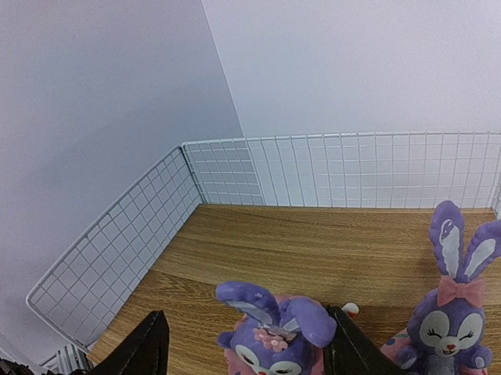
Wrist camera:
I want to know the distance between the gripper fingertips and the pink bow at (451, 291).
Estimated at 84 mm.
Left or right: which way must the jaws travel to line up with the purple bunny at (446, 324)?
From what I can see, right.
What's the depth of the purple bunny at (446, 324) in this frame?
Estimated at 77 mm.
